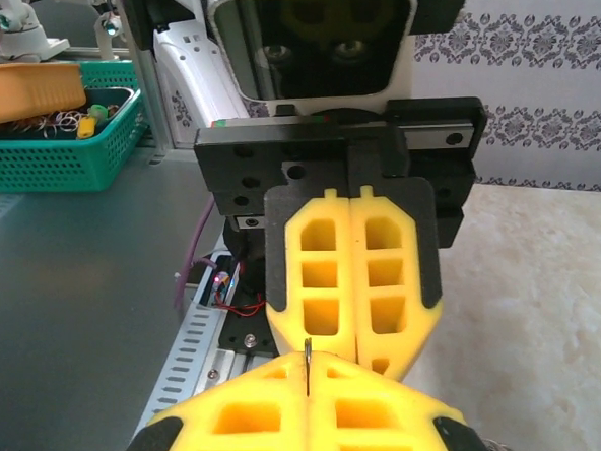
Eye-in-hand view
Point (285, 80) appears at a camera distance of 10.8 centimetres.
Measured in 3D, the distance from point (287, 175) to point (278, 165) is 0.6 centimetres.
Straight-line distance, point (285, 80) to point (341, 417): 8.3 centimetres.
